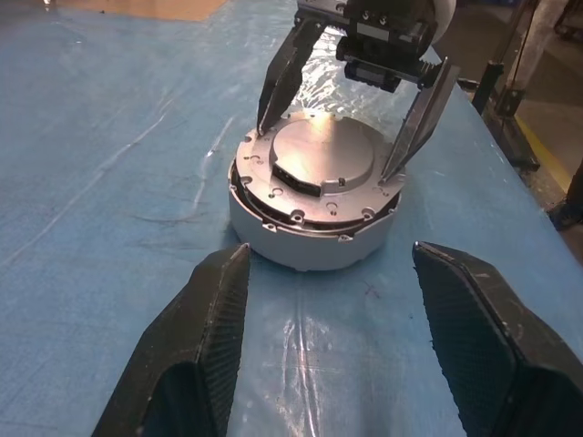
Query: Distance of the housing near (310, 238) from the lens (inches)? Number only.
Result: 6.7
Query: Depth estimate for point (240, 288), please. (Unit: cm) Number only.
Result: 8.9
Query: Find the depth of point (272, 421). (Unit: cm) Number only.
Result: 13.5
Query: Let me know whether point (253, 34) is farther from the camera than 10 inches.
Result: yep
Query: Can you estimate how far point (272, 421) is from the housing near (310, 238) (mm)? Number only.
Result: 78
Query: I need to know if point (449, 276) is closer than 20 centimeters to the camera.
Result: yep
